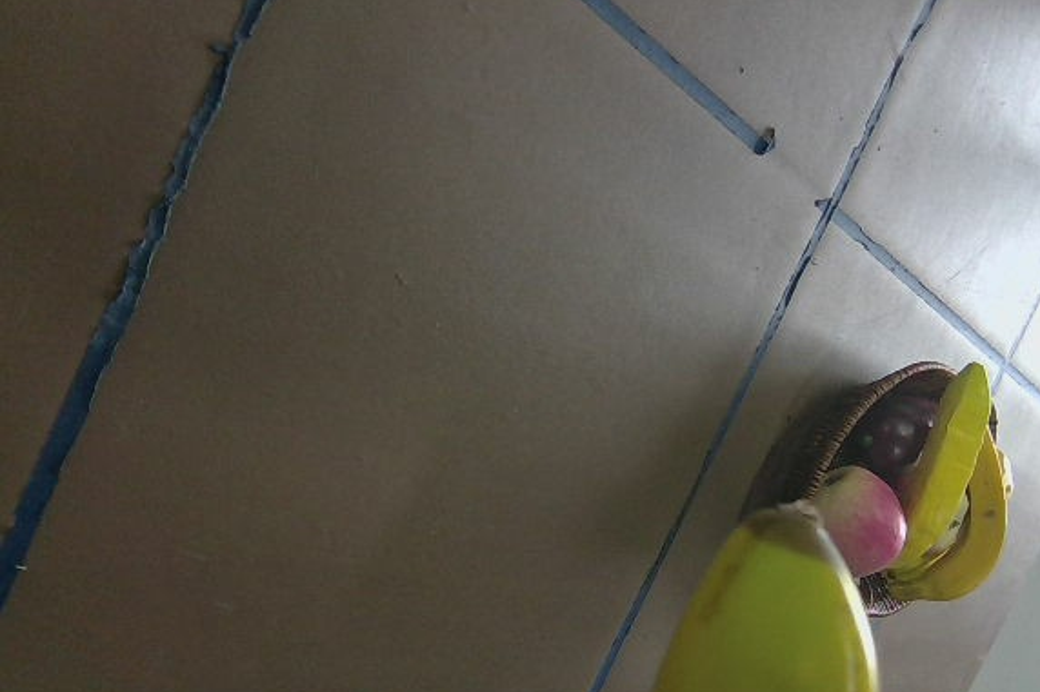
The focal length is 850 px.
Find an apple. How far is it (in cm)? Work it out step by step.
Location: (859, 505)
Edges: (837, 470), (891, 564)
Span in the image = sqrt((891 - 837)**2 + (564 - 470)**2) = 108 px
True span ~ 7.9 cm
Distance = focal length * true span / span in the image = 850 * 7.9 / 108 = 62.2 cm
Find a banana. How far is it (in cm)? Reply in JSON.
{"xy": [951, 576], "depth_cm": 72.2}
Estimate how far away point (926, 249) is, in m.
0.692
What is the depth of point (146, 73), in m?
0.305
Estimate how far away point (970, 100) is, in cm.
65.7
